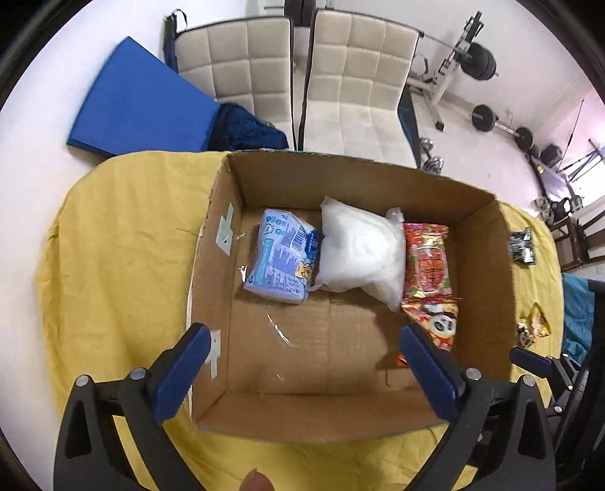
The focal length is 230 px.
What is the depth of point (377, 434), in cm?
14.0
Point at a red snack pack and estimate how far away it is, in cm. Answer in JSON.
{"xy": [427, 257], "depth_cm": 25.6}
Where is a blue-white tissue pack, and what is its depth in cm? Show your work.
Position in the image: (281, 260)
Endpoints: (272, 299), (296, 216)
Apparent size = √((296 - 272)² + (299 - 216)²) = 86 px
Real size ≈ 9.3 cm
Depth = focal length × real size / apparent size = 230 × 9.3 / 86 = 24.9 cm
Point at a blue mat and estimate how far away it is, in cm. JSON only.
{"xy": [139, 98], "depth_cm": 33.1}
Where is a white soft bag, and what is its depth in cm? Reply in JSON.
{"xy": [359, 250], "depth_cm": 22.6}
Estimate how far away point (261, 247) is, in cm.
23.4
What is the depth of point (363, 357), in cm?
25.2
